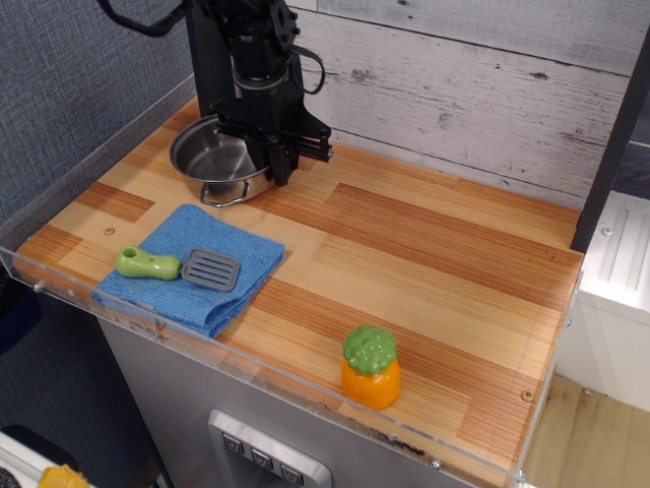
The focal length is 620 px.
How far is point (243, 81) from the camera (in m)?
0.43
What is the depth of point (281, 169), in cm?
50.0
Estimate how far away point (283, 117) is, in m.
0.47
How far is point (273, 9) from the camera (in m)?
0.39
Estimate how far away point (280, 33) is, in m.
0.41
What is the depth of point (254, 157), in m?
0.50
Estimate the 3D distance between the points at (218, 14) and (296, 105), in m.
0.10
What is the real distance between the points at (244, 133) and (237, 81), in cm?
6.0
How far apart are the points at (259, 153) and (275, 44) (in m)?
0.10
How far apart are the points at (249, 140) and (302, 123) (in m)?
0.05
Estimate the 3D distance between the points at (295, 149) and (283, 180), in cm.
3.3
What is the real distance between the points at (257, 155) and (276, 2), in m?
0.14
